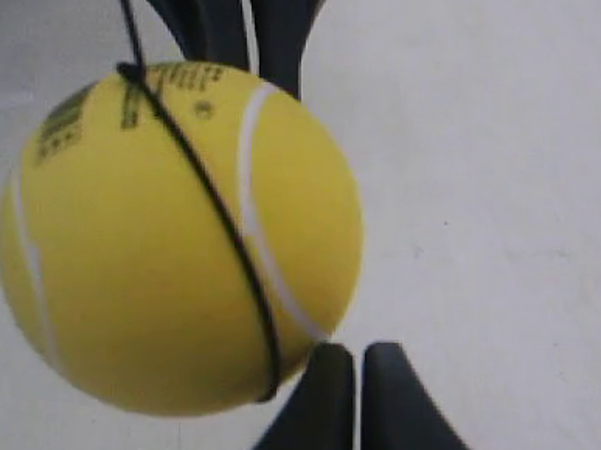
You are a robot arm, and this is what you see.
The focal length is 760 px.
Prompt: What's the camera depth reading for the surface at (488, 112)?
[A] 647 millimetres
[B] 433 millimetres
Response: B

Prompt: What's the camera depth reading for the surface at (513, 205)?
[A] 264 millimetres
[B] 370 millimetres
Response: B

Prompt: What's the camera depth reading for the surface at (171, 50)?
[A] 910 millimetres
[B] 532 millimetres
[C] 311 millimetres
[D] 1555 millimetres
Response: B

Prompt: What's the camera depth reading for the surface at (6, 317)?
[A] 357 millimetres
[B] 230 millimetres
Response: A

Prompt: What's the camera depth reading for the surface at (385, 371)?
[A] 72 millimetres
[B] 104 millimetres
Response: B

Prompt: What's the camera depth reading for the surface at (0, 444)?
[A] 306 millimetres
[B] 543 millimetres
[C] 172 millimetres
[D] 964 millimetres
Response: A

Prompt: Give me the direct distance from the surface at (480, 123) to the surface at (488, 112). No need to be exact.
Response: 12 millimetres

